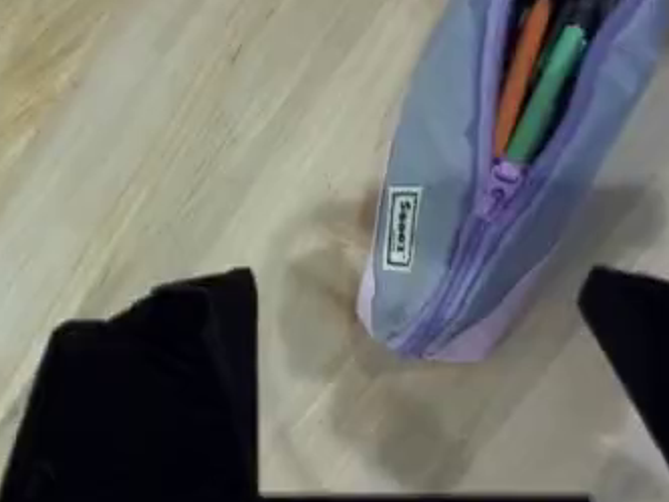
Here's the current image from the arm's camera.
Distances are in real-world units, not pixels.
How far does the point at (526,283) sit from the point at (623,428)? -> about 3.4 inches
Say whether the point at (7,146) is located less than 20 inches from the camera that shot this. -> yep
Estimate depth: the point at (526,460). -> about 15.2 inches
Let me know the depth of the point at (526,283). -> about 14.8 inches
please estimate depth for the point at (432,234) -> about 12.3 inches
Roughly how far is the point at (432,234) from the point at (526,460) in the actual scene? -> about 5.8 inches
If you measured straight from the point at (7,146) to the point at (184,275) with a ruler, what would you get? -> about 5.7 inches
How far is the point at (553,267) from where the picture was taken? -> about 15.3 inches
